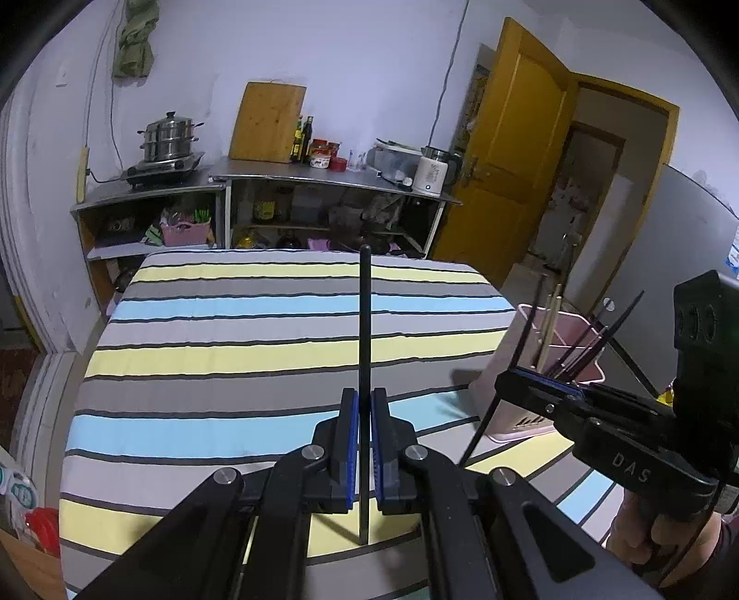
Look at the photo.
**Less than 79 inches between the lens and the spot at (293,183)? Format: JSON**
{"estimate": true}

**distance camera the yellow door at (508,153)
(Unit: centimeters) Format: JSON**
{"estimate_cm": 128.8}

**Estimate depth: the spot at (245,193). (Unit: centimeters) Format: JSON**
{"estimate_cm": 121.3}

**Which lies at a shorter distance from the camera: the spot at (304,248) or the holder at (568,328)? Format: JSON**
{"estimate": "holder at (568,328)"}

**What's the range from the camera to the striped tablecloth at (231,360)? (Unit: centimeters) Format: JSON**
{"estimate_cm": 31.0}

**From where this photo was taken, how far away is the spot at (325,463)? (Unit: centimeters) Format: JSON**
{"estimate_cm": 7.7}

